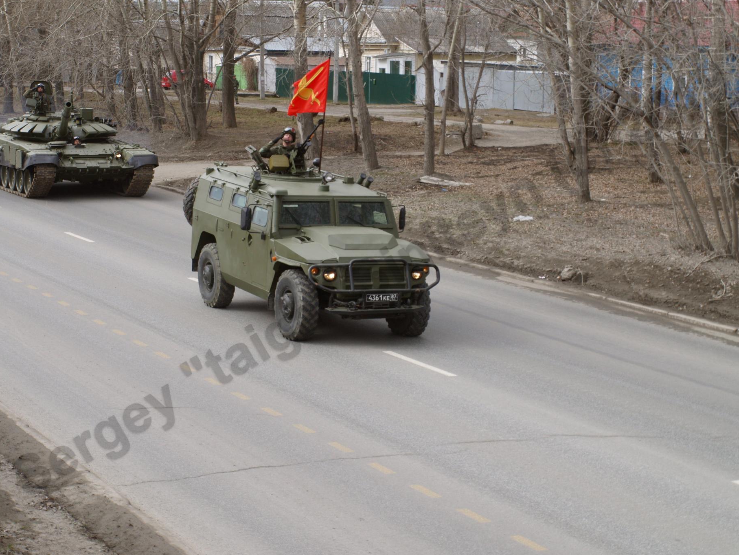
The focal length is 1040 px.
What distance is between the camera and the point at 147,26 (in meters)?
29.4

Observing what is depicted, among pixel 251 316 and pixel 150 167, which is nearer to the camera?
pixel 251 316

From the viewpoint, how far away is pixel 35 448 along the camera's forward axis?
8.83m

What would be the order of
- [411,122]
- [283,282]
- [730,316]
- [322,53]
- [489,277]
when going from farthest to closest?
[322,53], [411,122], [489,277], [730,316], [283,282]

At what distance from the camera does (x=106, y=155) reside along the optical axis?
2443 cm

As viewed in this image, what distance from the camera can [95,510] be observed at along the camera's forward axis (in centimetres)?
765

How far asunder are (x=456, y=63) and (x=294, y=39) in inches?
558

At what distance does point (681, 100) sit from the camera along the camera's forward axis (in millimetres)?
15915

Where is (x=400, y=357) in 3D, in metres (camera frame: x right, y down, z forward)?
(0.36, 0.93, 12.01)

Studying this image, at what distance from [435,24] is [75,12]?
71.4 feet

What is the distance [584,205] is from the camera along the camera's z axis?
74.9 feet

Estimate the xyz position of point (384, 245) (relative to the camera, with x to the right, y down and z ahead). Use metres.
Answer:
(0.18, -0.39, 12.47)

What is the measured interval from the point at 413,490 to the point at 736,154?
70.9 feet

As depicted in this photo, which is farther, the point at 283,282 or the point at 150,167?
the point at 150,167

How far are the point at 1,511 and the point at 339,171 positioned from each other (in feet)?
70.2

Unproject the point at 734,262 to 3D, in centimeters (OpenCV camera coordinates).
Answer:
(573, -24, 1630)

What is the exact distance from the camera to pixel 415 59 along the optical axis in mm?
65160

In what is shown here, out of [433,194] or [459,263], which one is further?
[433,194]

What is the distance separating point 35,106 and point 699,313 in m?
18.2

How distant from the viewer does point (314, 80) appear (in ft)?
64.0

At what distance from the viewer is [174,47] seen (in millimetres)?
33017

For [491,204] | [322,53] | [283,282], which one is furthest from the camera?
[322,53]

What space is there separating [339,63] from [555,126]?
2702 cm
